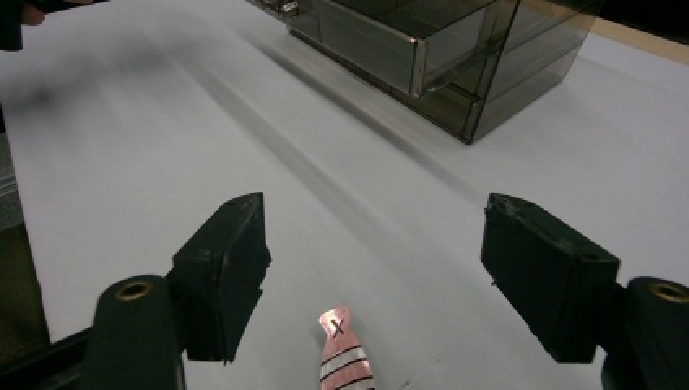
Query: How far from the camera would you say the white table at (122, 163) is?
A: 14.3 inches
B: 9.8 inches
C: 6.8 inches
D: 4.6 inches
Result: B: 9.8 inches
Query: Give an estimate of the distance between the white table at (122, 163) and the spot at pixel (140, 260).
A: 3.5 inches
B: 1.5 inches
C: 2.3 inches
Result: A: 3.5 inches
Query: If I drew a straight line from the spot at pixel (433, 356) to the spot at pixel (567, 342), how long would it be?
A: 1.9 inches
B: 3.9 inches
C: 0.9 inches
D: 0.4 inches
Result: B: 3.9 inches
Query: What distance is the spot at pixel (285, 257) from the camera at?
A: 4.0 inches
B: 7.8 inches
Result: B: 7.8 inches
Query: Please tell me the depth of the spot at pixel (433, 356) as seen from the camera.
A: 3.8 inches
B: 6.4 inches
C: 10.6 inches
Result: B: 6.4 inches
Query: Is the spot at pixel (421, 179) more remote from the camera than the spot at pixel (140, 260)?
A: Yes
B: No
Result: A: Yes
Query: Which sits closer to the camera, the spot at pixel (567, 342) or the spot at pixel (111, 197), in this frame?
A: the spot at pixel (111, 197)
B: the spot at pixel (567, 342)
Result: B: the spot at pixel (567, 342)
